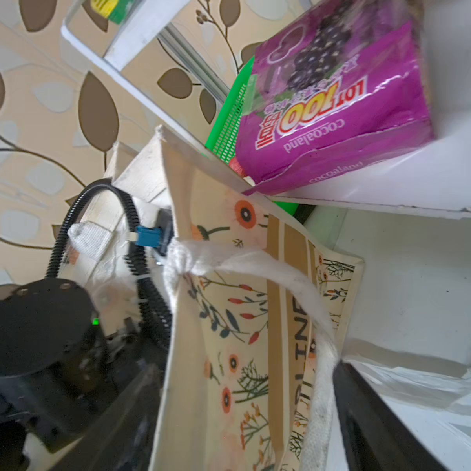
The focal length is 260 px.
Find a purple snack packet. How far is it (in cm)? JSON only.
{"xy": [336, 112], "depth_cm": 16.3}
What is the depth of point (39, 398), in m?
0.14
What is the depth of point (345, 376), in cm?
8.5
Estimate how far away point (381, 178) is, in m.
0.20
